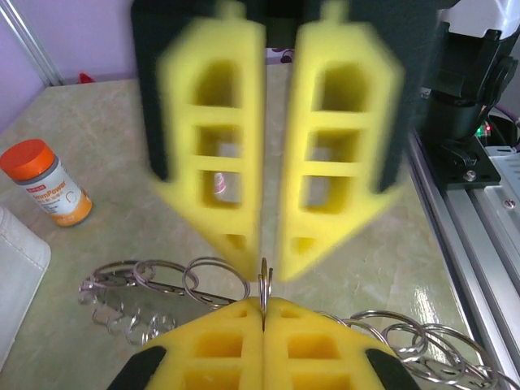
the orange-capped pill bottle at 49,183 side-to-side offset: left: 25.0 cm
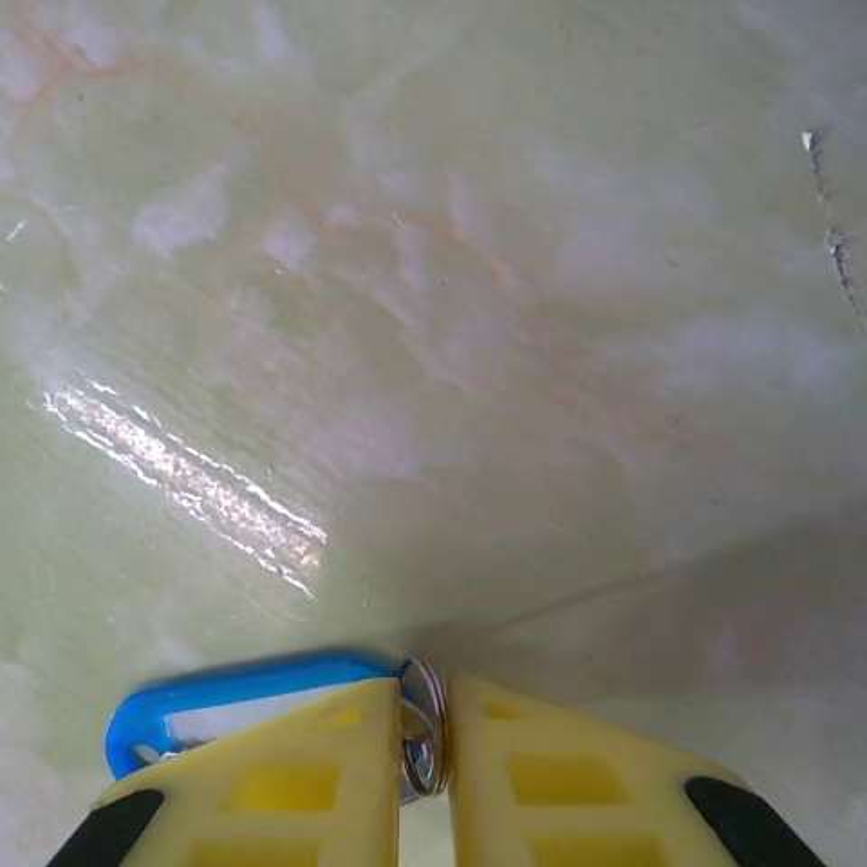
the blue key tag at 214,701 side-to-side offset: left: 3.0 cm
